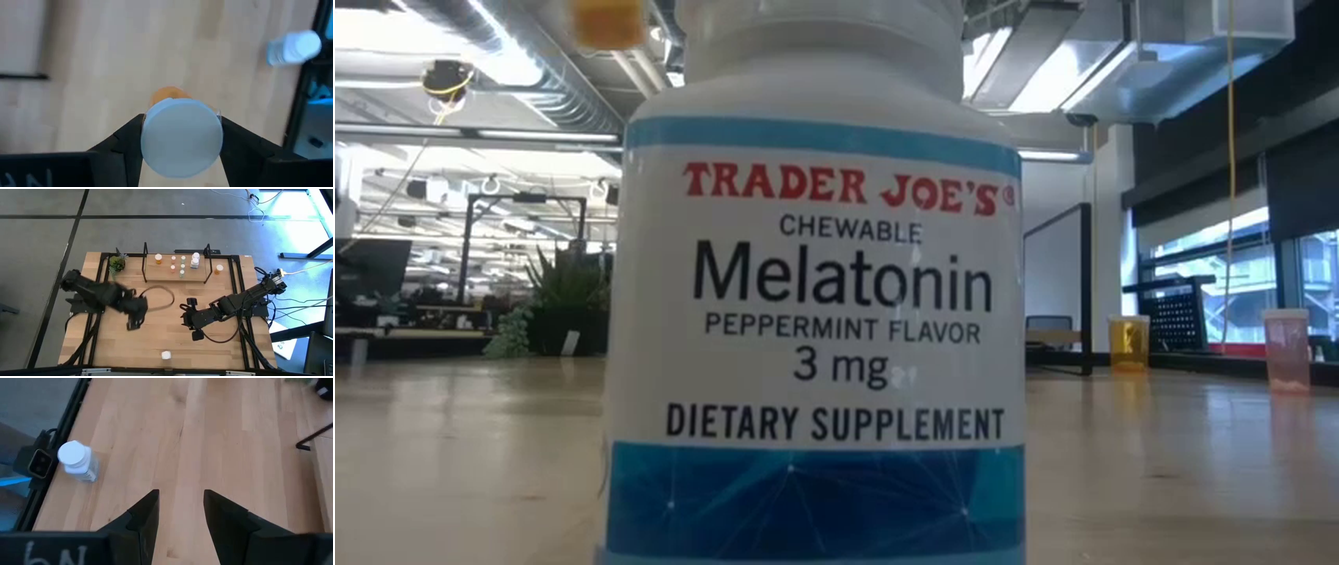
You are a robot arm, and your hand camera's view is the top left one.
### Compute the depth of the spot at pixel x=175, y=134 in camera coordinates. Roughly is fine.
about 8 centimetres

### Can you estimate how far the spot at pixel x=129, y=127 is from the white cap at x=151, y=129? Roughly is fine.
about 1 centimetre

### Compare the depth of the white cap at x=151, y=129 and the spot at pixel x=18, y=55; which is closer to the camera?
the white cap at x=151, y=129

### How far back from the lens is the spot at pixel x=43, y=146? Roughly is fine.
about 36 centimetres

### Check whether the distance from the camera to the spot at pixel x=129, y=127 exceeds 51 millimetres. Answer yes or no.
yes

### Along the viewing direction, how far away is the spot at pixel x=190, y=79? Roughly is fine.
about 35 centimetres

